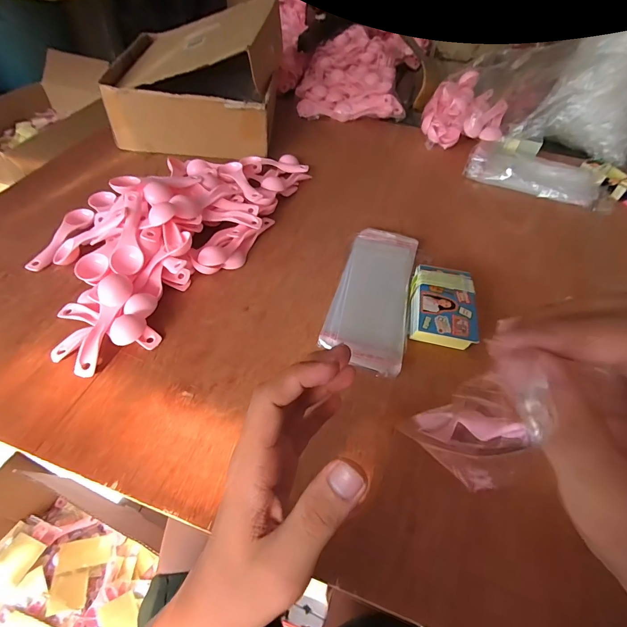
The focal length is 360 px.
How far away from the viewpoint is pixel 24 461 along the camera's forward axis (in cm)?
70.0

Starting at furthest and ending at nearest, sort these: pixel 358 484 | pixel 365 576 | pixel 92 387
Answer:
pixel 92 387
pixel 365 576
pixel 358 484

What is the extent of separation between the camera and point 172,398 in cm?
33.2

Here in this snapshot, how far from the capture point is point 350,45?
0.861m

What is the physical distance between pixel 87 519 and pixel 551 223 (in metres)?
1.093

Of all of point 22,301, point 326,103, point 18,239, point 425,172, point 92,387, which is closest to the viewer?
point 92,387

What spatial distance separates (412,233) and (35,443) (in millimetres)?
507

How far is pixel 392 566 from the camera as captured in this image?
0.263 m

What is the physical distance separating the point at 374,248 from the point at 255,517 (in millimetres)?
389

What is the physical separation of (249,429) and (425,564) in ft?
0.637

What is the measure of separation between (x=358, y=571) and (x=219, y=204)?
0.434 metres

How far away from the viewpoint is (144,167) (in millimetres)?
630

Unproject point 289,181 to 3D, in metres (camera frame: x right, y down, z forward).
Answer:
(-0.039, -0.205, 0.569)

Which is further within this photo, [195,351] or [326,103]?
[326,103]

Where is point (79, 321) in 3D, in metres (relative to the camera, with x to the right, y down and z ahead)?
(-0.244, 0.009, 0.365)

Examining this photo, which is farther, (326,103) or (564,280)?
(326,103)

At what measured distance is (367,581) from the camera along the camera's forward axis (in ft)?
0.837

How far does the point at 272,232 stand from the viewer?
1.658ft

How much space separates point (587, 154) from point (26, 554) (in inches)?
53.82

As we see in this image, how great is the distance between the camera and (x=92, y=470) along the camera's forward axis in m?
0.283

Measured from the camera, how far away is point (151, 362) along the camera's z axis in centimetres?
35.7

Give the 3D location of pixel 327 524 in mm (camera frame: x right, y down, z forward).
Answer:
(5, 88, 148)

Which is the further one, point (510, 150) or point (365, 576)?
point (510, 150)
